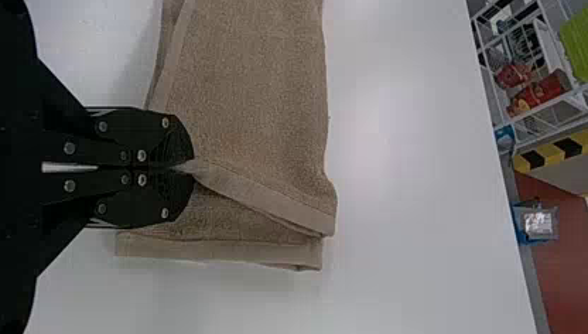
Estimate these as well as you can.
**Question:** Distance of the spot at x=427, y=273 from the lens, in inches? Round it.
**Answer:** 13 inches

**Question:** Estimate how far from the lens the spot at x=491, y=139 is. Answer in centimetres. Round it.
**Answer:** 47 centimetres

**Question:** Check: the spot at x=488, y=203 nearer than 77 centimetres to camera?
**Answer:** Yes

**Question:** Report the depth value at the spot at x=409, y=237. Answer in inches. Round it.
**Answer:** 13 inches

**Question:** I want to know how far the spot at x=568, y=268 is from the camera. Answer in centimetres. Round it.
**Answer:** 193 centimetres

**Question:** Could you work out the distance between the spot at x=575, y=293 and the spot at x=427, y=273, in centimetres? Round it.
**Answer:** 233 centimetres

